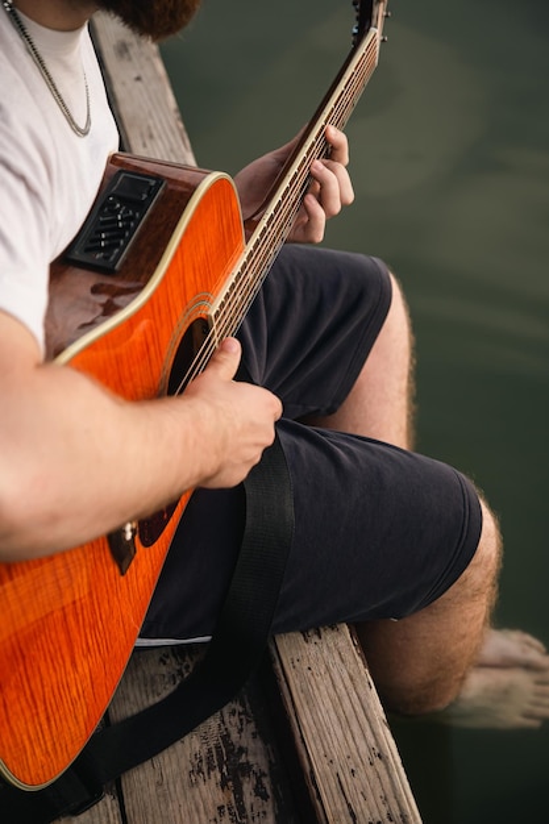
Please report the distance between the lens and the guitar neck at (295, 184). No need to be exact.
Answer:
1410 mm
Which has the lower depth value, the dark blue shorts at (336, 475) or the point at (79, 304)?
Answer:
the point at (79, 304)
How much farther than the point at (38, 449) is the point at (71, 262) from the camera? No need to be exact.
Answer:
173 mm
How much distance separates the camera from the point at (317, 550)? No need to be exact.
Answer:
1260 mm
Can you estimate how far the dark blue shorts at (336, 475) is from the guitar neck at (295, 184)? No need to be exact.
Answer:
353 mm
